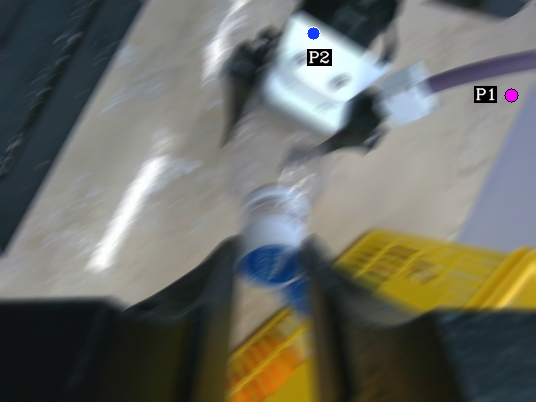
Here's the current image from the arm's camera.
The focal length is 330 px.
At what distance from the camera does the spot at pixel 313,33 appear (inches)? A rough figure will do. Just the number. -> 6
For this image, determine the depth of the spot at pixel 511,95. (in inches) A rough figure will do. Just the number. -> 27
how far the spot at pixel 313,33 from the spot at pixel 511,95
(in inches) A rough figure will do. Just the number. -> 29
